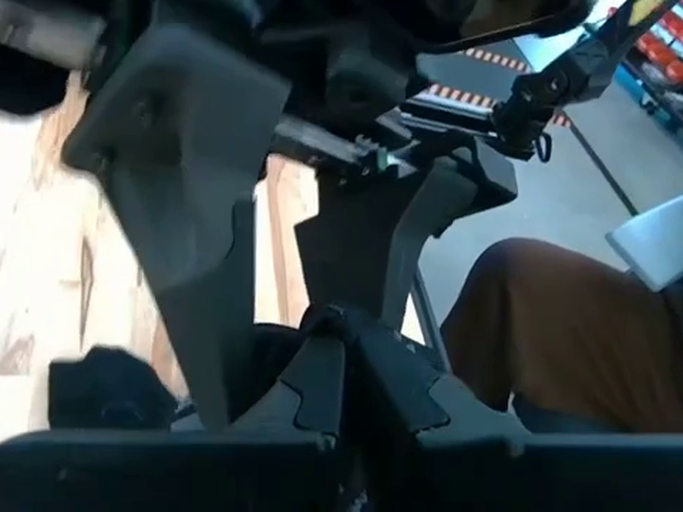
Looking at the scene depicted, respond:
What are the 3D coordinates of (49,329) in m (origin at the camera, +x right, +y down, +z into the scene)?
(-0.214, 0.054, 0.319)

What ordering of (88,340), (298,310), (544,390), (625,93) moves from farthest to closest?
(625,93), (544,390), (298,310), (88,340)

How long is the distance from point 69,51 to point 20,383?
0.284 m

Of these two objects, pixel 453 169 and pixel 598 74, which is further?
pixel 598 74

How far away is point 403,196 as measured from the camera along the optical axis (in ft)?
0.462

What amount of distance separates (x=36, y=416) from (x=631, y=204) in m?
2.744

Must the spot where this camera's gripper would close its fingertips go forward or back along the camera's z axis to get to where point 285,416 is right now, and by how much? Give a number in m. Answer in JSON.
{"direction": "back", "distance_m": 0.049}

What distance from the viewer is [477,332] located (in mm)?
791

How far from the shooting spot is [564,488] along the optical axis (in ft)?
0.120

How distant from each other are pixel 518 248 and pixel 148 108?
74.6cm

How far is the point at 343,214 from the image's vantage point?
0.155 metres

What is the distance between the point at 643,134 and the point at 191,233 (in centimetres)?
367.0

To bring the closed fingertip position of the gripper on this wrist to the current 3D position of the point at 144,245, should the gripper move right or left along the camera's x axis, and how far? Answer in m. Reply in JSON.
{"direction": "left", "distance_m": 0.050}

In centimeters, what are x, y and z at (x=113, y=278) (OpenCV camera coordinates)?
(-18.7, 1.8, 36.2)

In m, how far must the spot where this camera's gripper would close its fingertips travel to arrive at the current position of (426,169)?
0.059

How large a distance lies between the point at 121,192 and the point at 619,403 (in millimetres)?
817

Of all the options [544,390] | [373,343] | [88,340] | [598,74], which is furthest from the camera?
[544,390]

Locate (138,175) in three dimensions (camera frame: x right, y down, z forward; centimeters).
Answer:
(-5.0, -2.0, 10.9)

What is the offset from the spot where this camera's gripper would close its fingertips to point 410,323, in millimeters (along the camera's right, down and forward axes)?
(64, 45, 342)

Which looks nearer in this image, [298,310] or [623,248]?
[298,310]

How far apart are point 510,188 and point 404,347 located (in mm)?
100

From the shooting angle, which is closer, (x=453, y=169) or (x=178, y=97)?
(x=178, y=97)

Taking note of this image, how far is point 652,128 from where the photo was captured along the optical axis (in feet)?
10.613

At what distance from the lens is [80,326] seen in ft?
1.079

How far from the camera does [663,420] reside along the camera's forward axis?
0.722 meters

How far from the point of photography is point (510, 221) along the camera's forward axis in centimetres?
192.9

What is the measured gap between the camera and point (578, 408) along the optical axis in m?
0.737
